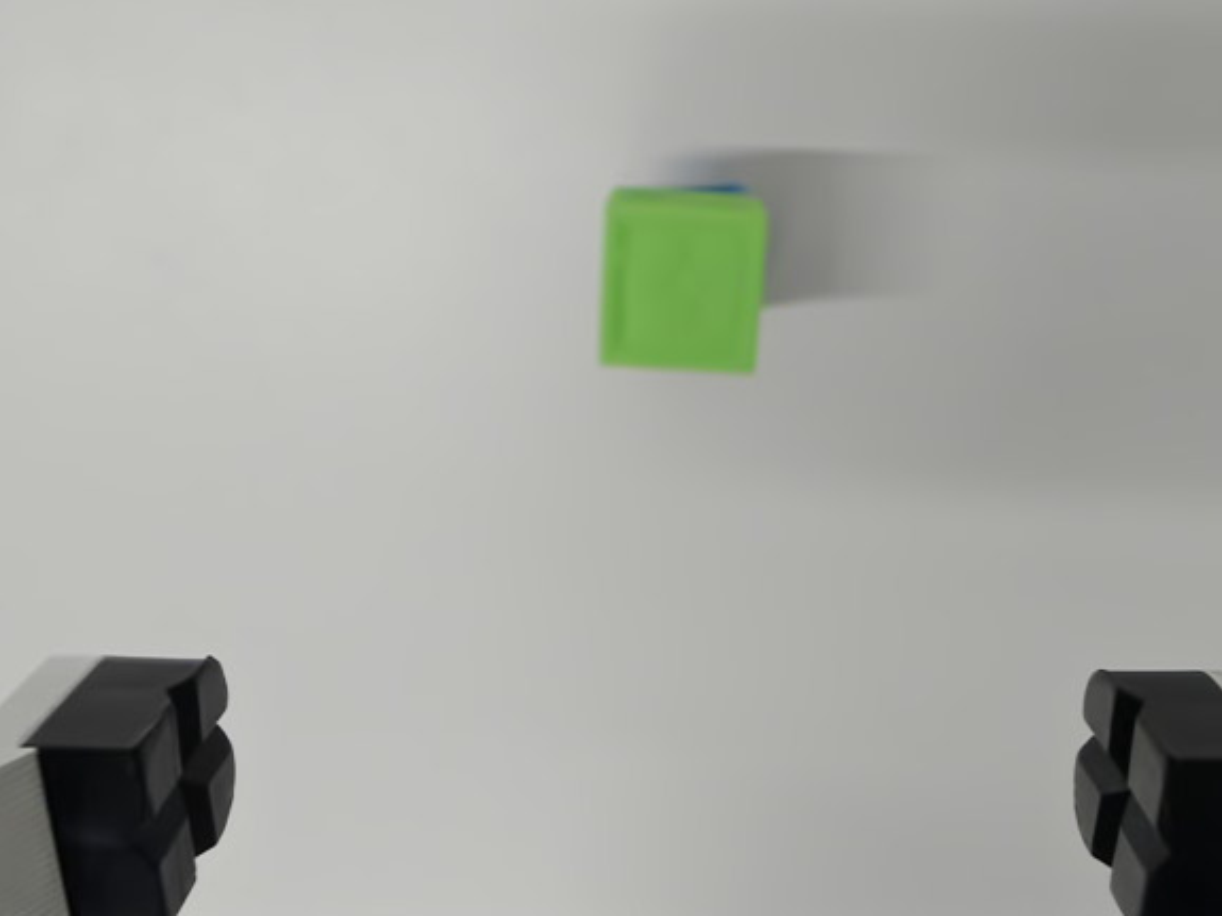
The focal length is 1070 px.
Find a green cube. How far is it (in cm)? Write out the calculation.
Location: (683, 247)
Endpoints: (605, 275), (764, 284)
Apparent span = √((764 − 605)² + (284 − 275)²) = 159 px
Actual span ≈ 5.3 cm
Depth = focal length × actual span ÷ apparent span = 1070 × 5.3 ÷ 159 = 35.7 cm
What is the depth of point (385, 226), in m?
0.460
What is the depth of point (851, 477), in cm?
48.8
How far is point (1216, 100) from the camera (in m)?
0.440
